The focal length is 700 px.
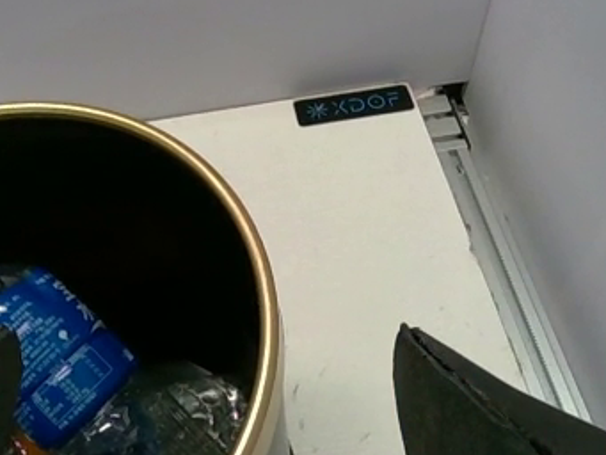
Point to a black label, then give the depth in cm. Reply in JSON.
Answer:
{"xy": [352, 107], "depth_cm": 67.3}

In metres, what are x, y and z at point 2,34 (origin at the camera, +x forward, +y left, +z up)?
(0.551, 0.244, 0.157)

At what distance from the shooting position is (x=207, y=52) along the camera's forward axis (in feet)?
2.003

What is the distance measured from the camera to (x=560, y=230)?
559mm

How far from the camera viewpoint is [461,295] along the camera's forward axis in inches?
22.08

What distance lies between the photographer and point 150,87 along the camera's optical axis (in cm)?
63.0

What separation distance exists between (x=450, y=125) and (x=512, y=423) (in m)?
0.618

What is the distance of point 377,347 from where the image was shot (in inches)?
21.02

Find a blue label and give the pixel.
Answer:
(31,343)

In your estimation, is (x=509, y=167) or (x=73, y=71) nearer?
(x=73, y=71)

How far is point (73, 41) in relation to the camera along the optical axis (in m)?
0.572

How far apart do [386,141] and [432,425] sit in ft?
1.775

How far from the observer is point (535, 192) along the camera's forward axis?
0.595 meters

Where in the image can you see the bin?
(251, 290)

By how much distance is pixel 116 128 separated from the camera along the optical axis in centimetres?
28.8

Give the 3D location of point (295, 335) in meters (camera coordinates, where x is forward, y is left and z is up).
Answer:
(0.538, 0.006, -0.084)

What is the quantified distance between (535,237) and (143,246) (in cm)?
37.4

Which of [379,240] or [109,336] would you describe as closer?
[109,336]

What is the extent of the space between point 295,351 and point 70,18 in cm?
32.0

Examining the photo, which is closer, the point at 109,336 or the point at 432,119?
the point at 109,336
